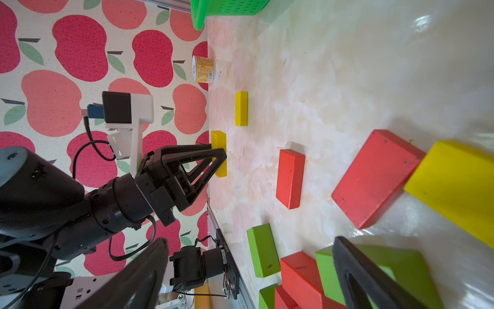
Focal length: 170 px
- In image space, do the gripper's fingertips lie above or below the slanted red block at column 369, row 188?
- below
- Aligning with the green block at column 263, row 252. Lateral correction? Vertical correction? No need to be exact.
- right: 2 centimeters, down: 15 centimeters
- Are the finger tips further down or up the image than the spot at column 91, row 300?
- up
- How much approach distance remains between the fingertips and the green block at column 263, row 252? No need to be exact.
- 10 centimeters
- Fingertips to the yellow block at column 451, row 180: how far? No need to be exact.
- 10 centimeters
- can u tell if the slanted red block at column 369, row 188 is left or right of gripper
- right
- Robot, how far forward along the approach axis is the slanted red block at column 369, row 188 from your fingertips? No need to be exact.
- 3 centimeters
